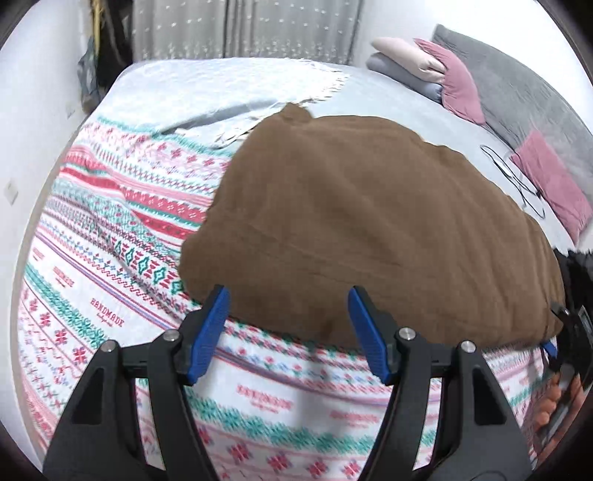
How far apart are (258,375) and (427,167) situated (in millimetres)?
299

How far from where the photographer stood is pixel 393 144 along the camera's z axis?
0.268m

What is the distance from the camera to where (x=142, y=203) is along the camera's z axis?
0.207 m

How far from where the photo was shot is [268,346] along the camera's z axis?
5.39 inches

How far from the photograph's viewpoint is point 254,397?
0.393 ft

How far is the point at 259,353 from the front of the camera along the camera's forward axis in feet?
0.433

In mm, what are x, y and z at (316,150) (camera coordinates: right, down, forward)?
(29, -84, 220)

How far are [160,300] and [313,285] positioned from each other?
0.111 metres

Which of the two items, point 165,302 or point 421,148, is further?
point 421,148

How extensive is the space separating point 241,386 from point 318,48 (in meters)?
2.482

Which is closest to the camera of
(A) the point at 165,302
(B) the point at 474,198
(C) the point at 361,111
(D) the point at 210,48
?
(A) the point at 165,302

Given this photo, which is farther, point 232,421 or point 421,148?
point 421,148

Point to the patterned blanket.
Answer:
(111, 266)

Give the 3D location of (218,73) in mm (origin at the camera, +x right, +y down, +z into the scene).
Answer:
(-227, -519, 586)

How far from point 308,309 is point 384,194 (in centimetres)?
14.4

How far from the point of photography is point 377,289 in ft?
0.484

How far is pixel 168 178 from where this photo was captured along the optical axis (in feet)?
0.794

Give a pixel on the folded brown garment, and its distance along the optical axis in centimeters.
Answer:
(370, 229), 17.8 centimeters

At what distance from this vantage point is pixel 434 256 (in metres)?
0.173
